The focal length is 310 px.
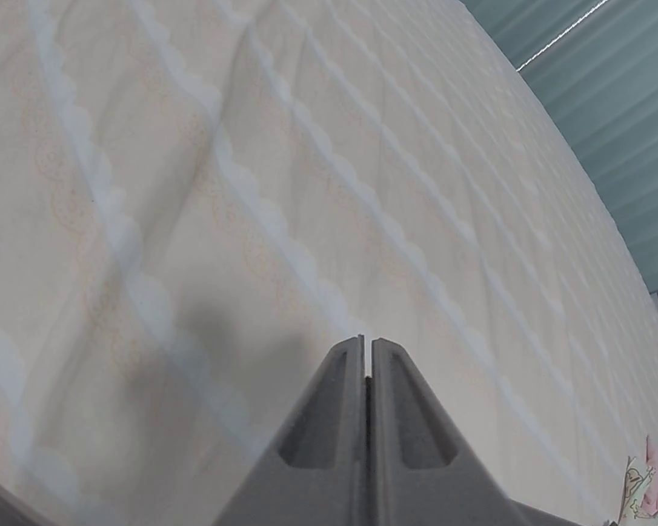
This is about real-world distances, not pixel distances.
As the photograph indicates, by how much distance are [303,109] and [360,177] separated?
69mm

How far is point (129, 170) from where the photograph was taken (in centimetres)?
14.5

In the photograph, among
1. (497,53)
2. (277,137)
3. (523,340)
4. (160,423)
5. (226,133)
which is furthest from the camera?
(497,53)

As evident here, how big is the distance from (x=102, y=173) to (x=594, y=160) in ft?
5.098

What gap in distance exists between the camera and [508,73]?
0.658 metres

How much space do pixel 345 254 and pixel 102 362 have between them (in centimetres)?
14.3

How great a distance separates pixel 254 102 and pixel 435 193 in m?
0.177

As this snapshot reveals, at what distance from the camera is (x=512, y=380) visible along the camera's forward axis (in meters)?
0.253

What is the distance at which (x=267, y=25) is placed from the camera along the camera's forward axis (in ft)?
0.742

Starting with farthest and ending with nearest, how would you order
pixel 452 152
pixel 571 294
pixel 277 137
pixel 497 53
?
pixel 497 53
pixel 571 294
pixel 452 152
pixel 277 137

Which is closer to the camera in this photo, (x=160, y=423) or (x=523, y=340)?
(x=160, y=423)

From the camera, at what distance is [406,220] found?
242 mm

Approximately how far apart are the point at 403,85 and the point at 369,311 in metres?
0.264

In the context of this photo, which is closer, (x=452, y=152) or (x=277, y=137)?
(x=277, y=137)

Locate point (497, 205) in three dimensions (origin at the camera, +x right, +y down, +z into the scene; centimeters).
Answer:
(19.7, -6.1, 33.4)

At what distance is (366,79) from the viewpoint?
0.919ft

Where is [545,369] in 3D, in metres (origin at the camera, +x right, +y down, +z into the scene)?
(0.220, 0.123, 0.287)

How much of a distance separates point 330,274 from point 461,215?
0.541ft

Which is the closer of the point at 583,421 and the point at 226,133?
the point at 226,133

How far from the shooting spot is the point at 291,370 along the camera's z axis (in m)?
0.164

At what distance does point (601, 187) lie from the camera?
3.428ft

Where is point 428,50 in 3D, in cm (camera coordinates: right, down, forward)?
(15.4, -32.8, 40.1)

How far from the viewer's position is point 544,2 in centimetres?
77.6
